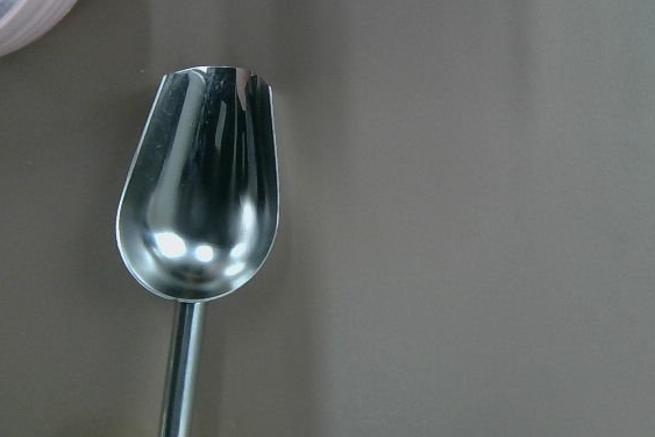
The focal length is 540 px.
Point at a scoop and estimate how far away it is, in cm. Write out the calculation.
Location: (203, 216)
Edge pixels: (117, 224), (256, 271)
Span in the image = √((256 − 117)² + (271 − 224)²) = 147 px
Real span ≈ 9.0 cm
Depth = focal length × real span / span in the image = 540 × 9.0 / 147 = 33.1 cm
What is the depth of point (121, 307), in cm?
37.0
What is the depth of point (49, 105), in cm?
36.8
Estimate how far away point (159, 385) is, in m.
0.370
